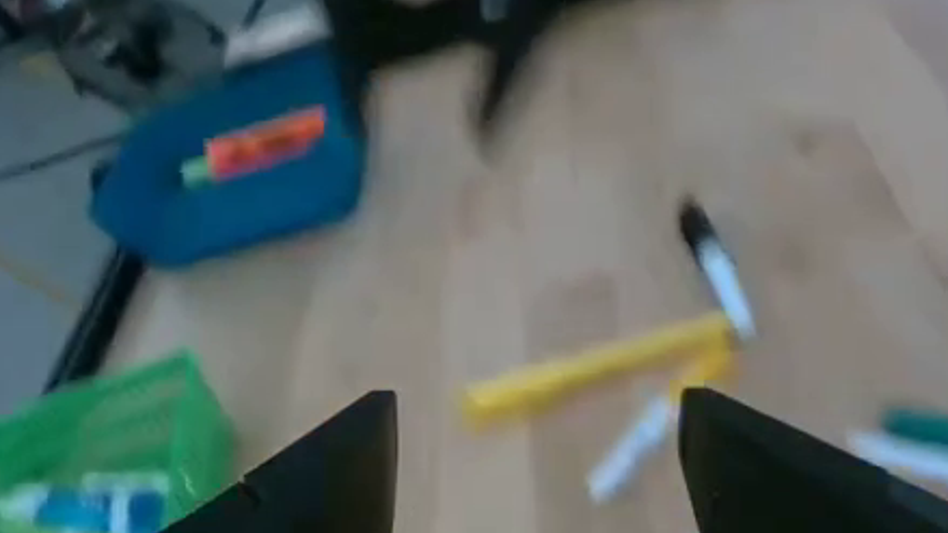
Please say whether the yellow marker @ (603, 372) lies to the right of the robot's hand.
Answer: yep
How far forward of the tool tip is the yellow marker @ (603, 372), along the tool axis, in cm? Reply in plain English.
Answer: Around 20.1 cm forward.
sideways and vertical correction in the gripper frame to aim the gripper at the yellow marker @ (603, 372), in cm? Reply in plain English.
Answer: Go 5.3 cm right and 9.3 cm down.
